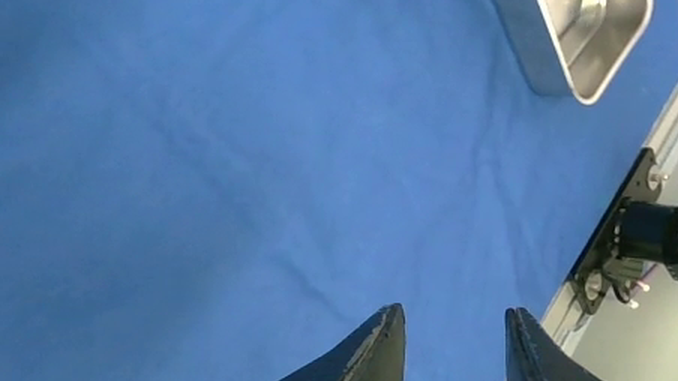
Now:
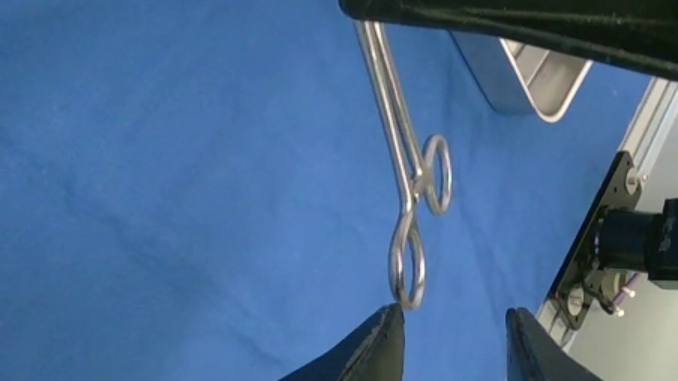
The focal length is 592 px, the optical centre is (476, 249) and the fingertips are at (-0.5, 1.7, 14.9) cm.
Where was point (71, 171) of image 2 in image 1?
[162, 89]
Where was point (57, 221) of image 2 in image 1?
[146, 133]
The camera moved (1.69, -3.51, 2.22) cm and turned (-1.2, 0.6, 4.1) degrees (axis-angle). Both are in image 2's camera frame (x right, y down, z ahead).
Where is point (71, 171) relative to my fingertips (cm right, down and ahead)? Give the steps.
Same point in image 1: (162, 89)
Lens distortion: small
Corrected for the turn = (162, 89) rotated by (1.2, -0.6, -4.1) degrees = (141, 98)
Disparity in y = 98 − 171 = -73 px
Pixels from centre = 98 − 249 = -151 px
Depth = (focal length × move down − pixels from centre × move ahead) ÷ disparity = (592 × (-3.51) − (-151) × 2.22) ÷ (-73) = (-2077.92 − (-335.22)) ÷ (-73) = -1742.7 ÷ (-73) = 23.9 cm
Right of the camera ≈ -16.7 cm
Down from the camera ≈ -3.2 cm
From the fingertips = (right, down, depth) − fingertips = (-16.7, -3.2, 23.9) − (-0.5, 1.7, 14.9) = (-16.2, -4.9, 9.0) cm
If I closed now, would that point be between the fingertips? no
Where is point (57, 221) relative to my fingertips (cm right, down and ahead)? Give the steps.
Same point in image 1: (146, 133)
Lens distortion: small
Corrected for the turn = (146, 133) rotated by (1.2, -0.6, -4.1) degrees = (129, 144)
Disparity in y = 144 − 221 = -77 px
Pixels from centre = 144 − 249 = -105 px
Depth = (focal length × move down − pixels from centre × move ahead) ÷ disparity = (592 × (-3.51) − (-105) × 2.22) ÷ (-77) = (-2077.92 − (-233.1)) ÷ (-77) = -1844.82 ÷ (-77) = 24.0 cm
Right of the camera ≈ -17.3 cm
Down from the camera ≈ -1.2 cm
From the fingertips = (right, down, depth) − fingertips = (-17.3, -1.2, 24.0) − (-0.5, 1.7, 14.9) = (-16.8, -2.9, 9.1) cm
If I closed now, would that point be between the fingertips? no
